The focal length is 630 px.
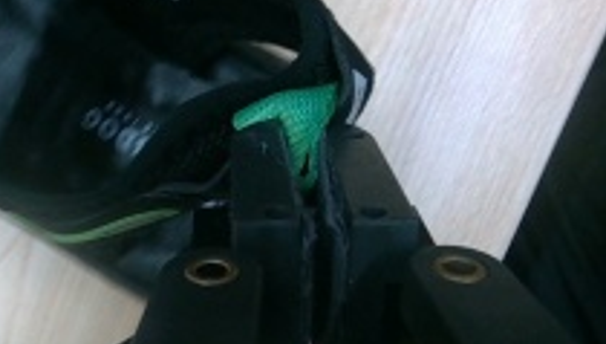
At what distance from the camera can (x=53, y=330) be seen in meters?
0.174

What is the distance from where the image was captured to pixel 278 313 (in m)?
0.086

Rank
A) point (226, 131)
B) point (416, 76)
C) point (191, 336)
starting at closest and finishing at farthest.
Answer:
point (191, 336), point (226, 131), point (416, 76)

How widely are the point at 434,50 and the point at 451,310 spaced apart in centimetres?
11.8

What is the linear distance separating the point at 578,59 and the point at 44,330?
168 millimetres

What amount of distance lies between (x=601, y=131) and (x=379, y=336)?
0.195 metres

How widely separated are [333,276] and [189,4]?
0.077m

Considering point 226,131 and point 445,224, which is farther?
point 445,224

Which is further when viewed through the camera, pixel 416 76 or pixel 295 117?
pixel 416 76

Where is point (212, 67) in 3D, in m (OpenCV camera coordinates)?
(-0.022, -0.025, 0.152)

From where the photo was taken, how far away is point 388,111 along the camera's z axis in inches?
6.94

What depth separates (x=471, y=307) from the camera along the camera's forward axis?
71mm

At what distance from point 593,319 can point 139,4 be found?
20.2 cm

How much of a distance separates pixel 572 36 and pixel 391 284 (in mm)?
121

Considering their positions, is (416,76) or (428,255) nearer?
(428,255)

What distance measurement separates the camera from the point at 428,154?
177 mm

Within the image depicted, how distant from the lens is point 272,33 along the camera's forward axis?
0.140m

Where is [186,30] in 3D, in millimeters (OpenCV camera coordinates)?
(-27, -33, 145)

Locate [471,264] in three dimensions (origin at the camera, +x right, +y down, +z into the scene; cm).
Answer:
(2.1, 1.2, 8.1)

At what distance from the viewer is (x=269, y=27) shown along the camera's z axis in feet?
0.453

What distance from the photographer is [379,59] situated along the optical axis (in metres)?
0.176

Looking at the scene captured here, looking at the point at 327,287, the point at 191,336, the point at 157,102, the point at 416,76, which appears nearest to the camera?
the point at 191,336

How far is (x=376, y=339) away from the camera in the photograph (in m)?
0.090
